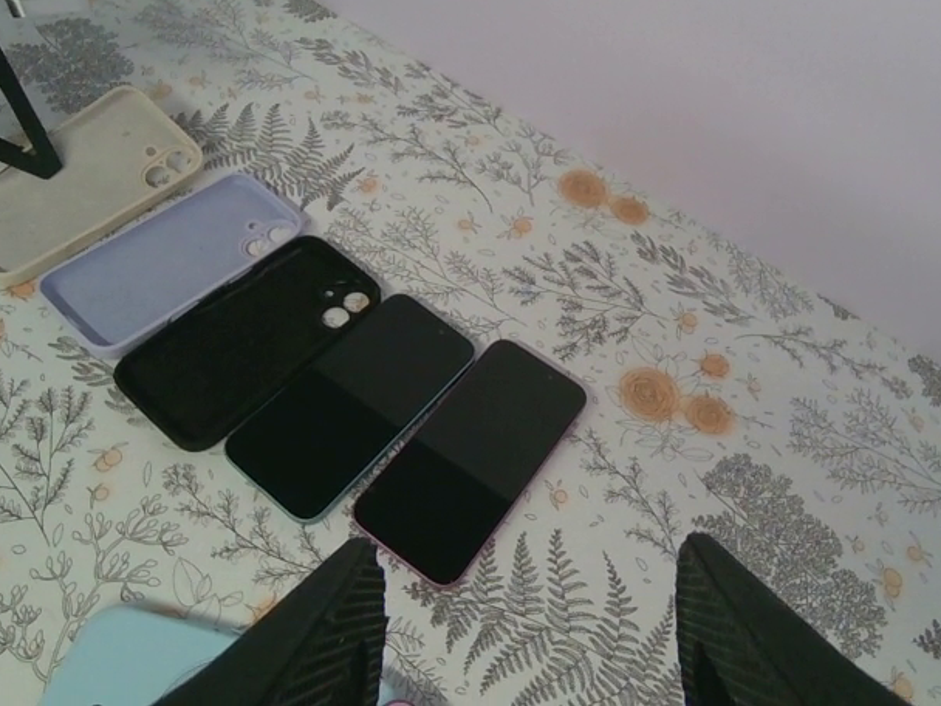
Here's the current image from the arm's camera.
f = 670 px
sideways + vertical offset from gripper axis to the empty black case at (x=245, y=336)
It's 0.18 metres to the left and 0.10 metres down in the gripper's frame.
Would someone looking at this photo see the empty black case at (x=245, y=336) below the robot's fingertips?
No.
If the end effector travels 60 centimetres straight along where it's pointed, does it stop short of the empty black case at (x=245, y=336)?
no
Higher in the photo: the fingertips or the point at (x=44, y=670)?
The fingertips are higher in the photo.
